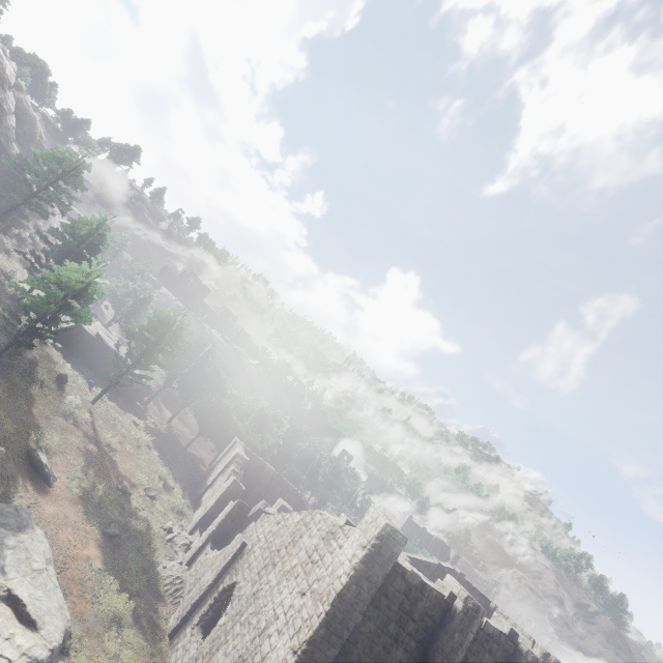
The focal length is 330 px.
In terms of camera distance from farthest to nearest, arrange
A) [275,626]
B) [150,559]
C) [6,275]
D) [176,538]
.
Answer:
1. [6,275]
2. [176,538]
3. [150,559]
4. [275,626]

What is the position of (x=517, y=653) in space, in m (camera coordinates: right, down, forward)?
(8.06, 13.95, 14.38)

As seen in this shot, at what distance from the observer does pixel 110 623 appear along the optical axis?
16.1 m

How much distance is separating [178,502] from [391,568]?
80.4ft

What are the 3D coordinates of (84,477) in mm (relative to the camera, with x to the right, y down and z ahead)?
(-16583, 9769, 22250)

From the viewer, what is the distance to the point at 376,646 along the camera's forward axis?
1248cm

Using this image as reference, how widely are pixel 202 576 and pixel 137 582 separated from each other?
3653 mm

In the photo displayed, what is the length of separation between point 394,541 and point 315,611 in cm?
372

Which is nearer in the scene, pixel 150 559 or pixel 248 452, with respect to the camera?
pixel 150 559

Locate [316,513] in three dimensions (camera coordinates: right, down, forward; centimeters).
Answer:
(-76, 922, 1681)

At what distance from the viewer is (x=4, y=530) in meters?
13.1

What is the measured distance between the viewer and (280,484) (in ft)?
133

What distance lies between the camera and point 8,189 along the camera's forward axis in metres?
39.7

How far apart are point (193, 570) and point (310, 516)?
12.0 metres

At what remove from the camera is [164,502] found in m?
28.3

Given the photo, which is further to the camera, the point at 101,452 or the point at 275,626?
the point at 101,452

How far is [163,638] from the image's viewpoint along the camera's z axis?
17.8 m

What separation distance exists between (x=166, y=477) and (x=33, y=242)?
3423 cm

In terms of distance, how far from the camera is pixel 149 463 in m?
31.2

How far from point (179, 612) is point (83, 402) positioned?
18.8 metres

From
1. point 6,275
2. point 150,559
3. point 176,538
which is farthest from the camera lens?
point 6,275

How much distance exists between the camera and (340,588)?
11.8 m
